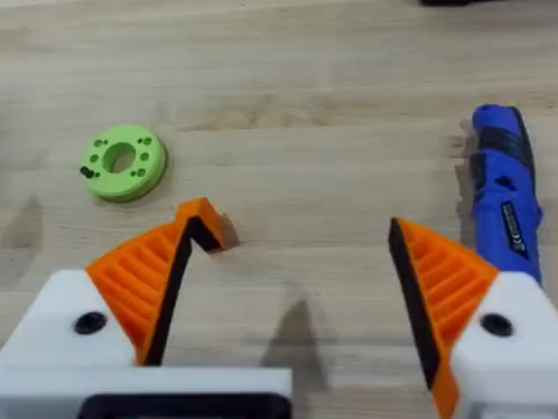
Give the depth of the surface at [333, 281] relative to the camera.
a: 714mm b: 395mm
b: 395mm
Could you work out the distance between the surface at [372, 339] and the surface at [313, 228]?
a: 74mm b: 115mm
b: 115mm
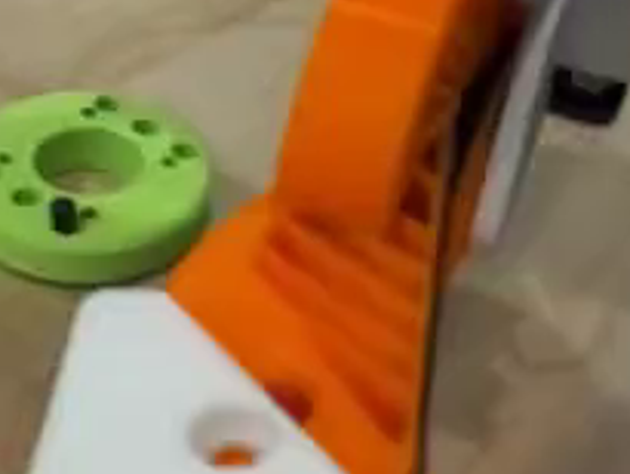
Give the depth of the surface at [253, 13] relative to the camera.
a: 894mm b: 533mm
b: 533mm
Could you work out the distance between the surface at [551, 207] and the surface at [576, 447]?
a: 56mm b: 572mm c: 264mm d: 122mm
d: 122mm
